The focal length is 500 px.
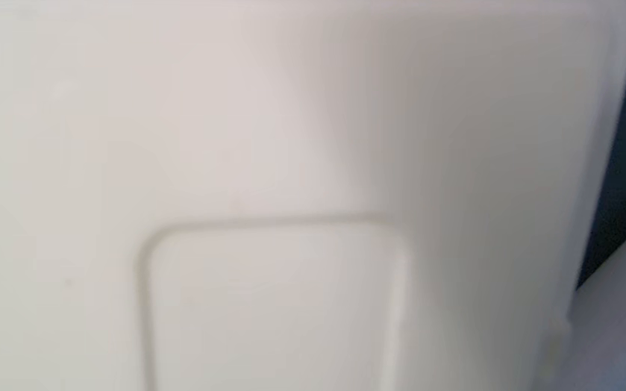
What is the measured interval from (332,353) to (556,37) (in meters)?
0.041

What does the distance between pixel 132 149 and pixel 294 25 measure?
20 mm

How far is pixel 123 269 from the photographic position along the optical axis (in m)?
0.053

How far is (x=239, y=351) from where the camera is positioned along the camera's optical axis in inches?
2.36

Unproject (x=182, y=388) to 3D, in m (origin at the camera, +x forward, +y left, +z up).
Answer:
(0.059, 0.016, -0.022)

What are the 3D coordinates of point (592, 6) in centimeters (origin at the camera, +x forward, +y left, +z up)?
(5.9, -2.9, 1.8)

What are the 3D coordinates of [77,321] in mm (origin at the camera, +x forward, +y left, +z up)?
(53, 27, -13)

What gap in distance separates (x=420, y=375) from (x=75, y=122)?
5.1 centimetres

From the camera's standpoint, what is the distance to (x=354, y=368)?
64 mm

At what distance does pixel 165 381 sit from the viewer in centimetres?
5.8

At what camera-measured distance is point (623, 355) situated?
0.273 m

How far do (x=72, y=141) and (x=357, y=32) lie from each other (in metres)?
0.030

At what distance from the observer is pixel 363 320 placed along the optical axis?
0.206 feet

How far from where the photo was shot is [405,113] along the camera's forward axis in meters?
0.056

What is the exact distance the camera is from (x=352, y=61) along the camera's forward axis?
0.174 ft

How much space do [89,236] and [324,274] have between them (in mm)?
27

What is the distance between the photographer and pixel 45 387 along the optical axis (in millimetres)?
54

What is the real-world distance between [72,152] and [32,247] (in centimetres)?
1.1
